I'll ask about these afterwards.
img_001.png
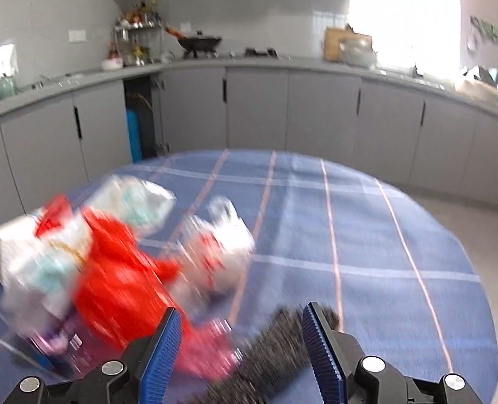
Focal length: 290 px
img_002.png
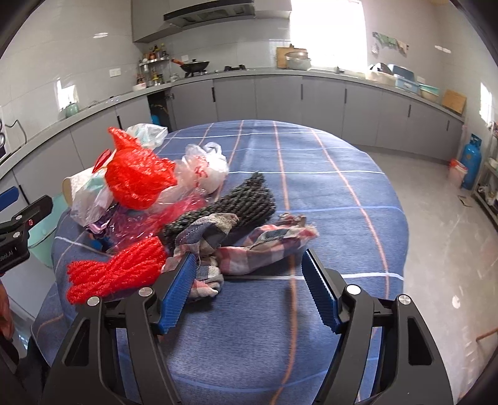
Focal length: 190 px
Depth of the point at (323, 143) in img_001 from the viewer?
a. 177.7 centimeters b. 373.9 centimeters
a
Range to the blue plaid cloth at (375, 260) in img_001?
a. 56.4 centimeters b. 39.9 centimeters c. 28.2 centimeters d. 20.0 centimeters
c
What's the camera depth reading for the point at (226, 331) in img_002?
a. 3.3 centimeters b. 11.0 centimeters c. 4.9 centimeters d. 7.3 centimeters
b
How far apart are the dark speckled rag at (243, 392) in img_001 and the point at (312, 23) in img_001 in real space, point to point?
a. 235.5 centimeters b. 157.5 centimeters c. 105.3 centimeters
a
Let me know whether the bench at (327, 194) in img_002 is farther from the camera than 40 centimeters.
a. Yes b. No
b
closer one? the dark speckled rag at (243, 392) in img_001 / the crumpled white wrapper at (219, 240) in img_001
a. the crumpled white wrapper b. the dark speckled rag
b
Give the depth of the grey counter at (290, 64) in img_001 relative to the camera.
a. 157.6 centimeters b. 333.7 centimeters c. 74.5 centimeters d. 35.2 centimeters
a
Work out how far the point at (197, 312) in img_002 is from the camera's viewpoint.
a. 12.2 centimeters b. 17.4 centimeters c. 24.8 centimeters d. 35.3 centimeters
a
